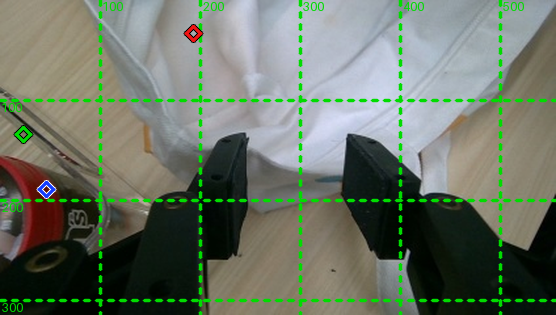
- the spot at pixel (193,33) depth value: 20.4cm
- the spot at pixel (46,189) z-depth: 11.4cm
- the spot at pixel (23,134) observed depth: 19.5cm
